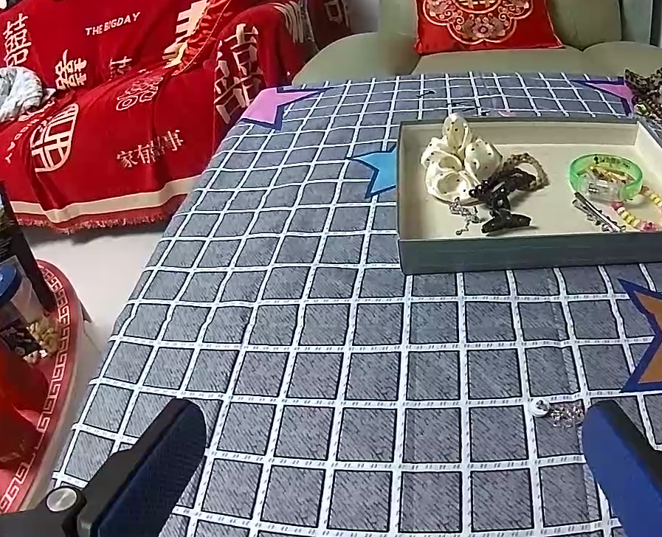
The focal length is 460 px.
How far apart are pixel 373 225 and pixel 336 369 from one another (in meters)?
0.16

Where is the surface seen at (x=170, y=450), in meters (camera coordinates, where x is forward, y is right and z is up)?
(0.093, -0.037, -0.040)

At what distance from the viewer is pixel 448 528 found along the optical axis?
0.21 m

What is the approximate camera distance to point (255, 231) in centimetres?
43.2

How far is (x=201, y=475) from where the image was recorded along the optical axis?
10.19 inches

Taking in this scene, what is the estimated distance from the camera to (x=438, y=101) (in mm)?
590

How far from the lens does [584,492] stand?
20.2 centimetres

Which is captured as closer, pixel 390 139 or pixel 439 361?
pixel 439 361

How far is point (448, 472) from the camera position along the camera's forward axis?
0.763 ft

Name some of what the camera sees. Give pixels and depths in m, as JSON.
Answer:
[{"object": "checked tablecloth", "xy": [388, 343], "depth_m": 0.309}, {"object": "small loose trinket", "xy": [557, 413], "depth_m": 0.242}]

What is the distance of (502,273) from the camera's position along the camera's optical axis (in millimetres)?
334

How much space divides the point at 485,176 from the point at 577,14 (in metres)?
1.10

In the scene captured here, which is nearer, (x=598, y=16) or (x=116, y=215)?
(x=598, y=16)

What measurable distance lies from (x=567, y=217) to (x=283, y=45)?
3.004ft

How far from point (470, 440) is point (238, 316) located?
0.652 ft

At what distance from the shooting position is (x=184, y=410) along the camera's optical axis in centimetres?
10.3

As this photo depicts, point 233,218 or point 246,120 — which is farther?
point 246,120

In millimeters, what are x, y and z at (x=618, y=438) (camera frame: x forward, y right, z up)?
(80, 62, -38)
